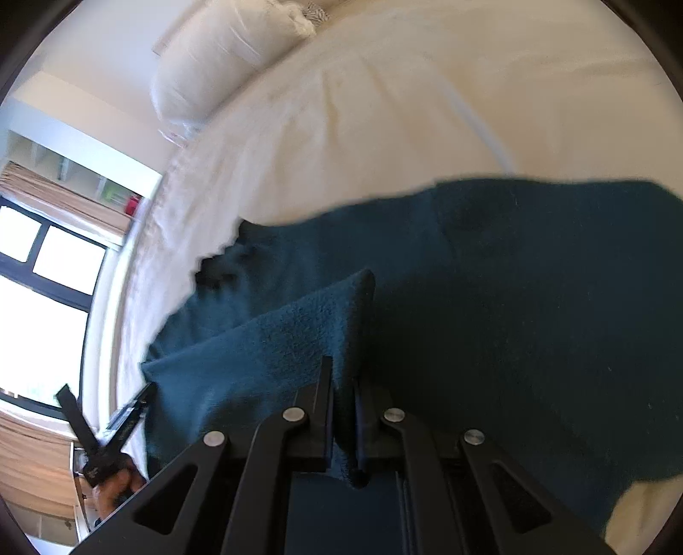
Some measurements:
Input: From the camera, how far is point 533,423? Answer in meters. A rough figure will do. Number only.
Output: 0.09
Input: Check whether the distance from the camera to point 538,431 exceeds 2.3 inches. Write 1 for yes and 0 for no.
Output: 1
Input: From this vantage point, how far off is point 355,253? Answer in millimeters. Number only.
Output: 176
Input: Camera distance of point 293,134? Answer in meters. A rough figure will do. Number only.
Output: 0.34
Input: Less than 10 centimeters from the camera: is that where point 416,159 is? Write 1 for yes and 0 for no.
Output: 0
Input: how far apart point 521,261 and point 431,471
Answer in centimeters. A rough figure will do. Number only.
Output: 12
